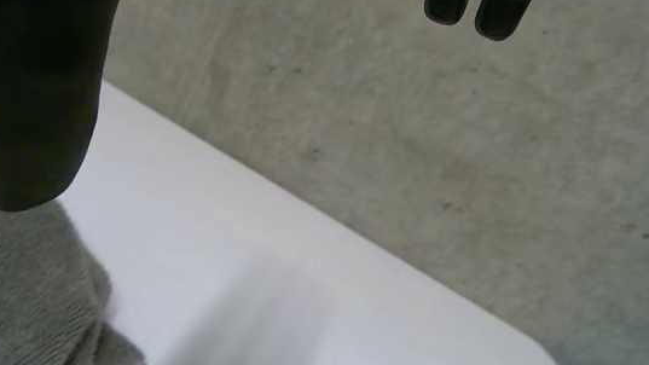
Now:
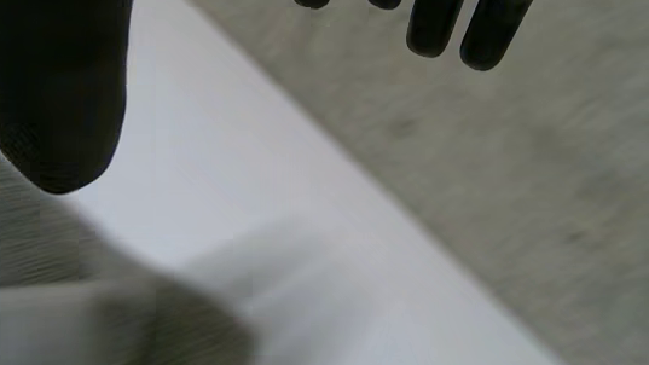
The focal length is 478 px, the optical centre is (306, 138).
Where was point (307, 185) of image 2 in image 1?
[256, 222]
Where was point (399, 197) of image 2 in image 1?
[321, 206]
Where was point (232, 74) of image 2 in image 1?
[169, 144]
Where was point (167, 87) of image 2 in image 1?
[130, 178]
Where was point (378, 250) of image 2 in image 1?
[319, 255]
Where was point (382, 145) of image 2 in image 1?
[300, 171]
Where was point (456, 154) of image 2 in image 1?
[355, 166]
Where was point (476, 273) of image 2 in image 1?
[388, 247]
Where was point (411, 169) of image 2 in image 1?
[325, 184]
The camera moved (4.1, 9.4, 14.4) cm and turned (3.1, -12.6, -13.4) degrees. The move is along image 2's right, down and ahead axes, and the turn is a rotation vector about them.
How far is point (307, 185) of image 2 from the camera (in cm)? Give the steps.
Same point in image 1: (256, 222)
Lens distortion: small
Corrected for the turn = (256, 222) rotated by (-3.1, 12.6, 13.4) degrees = (339, 247)
Parallax in y = 247 − 185 = 62 px
Pixels from centre = 247 − 138 = 109 px
Depth = (focal length × move down − pixels from centre × move ahead) ÷ parallax = (478 × 9.4 − 109 × 14.4) ÷ 62 = (4493.2 − 1569.6) ÷ 62 = 2923.6 ÷ 62 = 47.2 cm
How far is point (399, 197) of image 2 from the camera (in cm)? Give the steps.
Same point in image 1: (321, 206)
Lens distortion: small
Corrected for the turn = (321, 206) rotated by (-3.1, 12.6, 13.4) degrees = (408, 249)
Parallax in y = 249 − 197 = 52 px
Pixels from centre = 249 − 138 = 111 px
Depth = (focal length × move down − pixels from centre × move ahead) ÷ parallax = (478 × 9.4 − 111 × 14.4) ÷ 52 = (4493.2 − 1598.4) ÷ 52 = 2894.8 ÷ 52 = 55.7 cm
